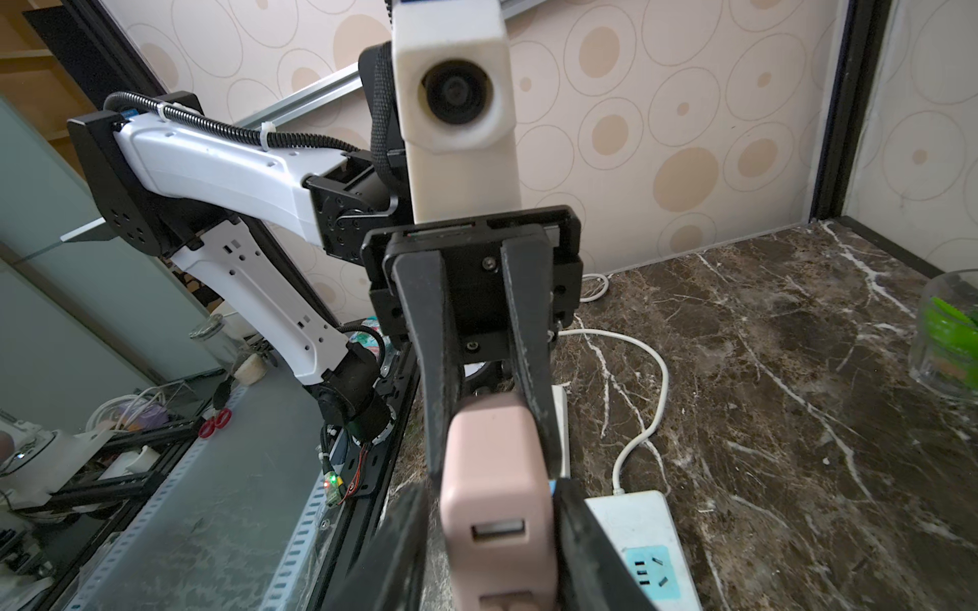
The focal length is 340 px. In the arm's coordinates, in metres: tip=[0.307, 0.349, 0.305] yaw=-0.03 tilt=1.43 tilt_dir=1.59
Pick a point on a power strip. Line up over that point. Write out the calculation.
Power strip: pixel (633, 516)
Where the gripper would land: (489, 498)
Error right in the image ≈ 0.053 m
Error up in the image ≈ 0.104 m (measured parallel to the ground, though from here the point appears below the landing spot)
Image right, in the arm's axes = (cos(yaw), sin(yaw)) = (cos(-0.03), sin(-0.03)) = (1.000, -0.030)
Image up, in the arm's axes = (-sin(yaw), cos(yaw)) = (0.030, 1.000)
Move = error right × image right + error up × image up = 0.053 × (1.000, -0.030) + 0.104 × (0.030, 1.000) = (0.056, 0.102) m
New position = tip + move = (0.307, 0.349) + (0.056, 0.102) = (0.363, 0.451) m
Distance to move = √(0.056² + 0.102²) = 0.116 m
Lined up before moving (within 0.02 m)? 0.116 ≥ 0.02, so no
